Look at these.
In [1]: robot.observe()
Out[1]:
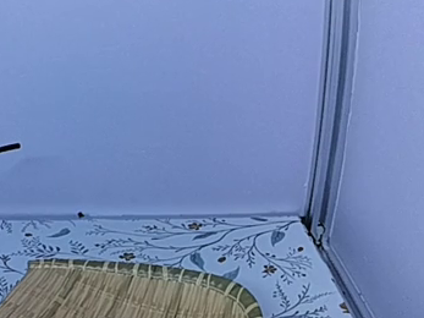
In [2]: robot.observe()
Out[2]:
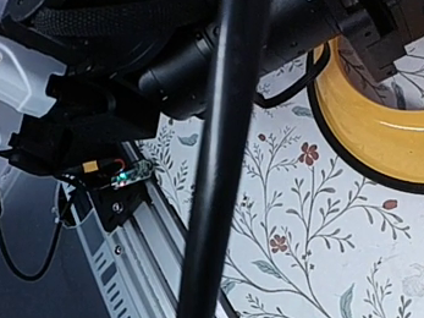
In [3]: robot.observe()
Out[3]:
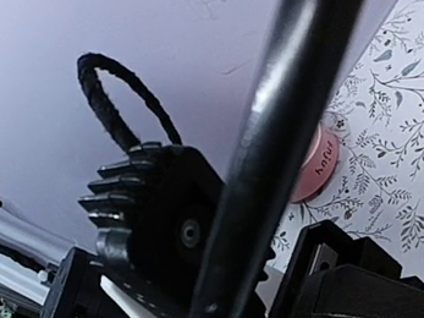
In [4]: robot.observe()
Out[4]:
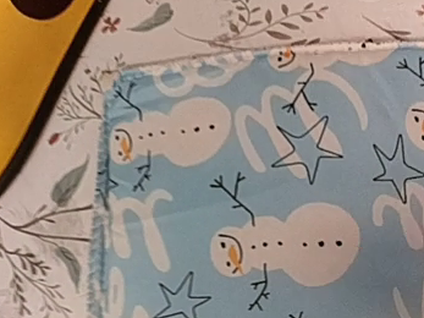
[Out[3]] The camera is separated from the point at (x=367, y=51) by 57.4 centimeters.
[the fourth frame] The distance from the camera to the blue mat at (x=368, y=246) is 16.2 centimeters.
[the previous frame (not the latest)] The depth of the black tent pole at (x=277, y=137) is 4.3 centimeters.
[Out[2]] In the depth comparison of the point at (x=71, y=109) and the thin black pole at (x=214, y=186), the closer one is the thin black pole at (x=214, y=186).
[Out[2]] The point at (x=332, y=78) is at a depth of 29.7 centimeters.
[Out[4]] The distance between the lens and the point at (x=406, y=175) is 16.4 centimeters.
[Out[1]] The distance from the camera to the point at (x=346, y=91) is 46.1 centimeters.
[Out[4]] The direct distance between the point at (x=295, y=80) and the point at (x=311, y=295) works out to 9.6 centimeters.
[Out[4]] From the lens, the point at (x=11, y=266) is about 21.5 centimeters away.
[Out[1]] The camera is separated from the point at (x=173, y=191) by 50.2 centimeters.
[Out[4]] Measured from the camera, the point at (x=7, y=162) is 22.4 centimeters away.
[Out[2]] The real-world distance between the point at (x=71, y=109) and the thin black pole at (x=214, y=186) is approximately 20.3 centimeters.
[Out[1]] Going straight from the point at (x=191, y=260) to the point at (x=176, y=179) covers 12.3 centimeters.
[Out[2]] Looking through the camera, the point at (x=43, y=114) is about 23.3 centimeters away.
